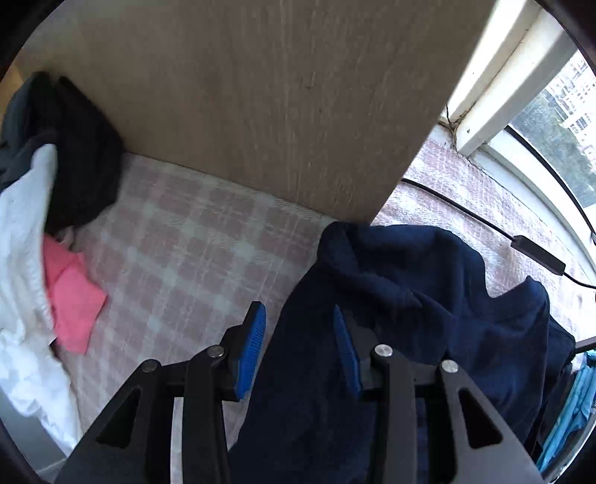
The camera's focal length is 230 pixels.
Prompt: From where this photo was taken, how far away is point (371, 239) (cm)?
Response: 15.3 cm.

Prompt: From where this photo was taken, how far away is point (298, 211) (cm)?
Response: 16.9 cm.

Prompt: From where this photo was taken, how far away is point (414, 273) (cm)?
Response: 15.5 cm.

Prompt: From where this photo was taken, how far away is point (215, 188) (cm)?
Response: 17.8 cm.

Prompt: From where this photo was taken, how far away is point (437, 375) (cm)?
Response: 6.4 cm.

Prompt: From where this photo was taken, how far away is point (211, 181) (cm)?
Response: 18.0 cm.

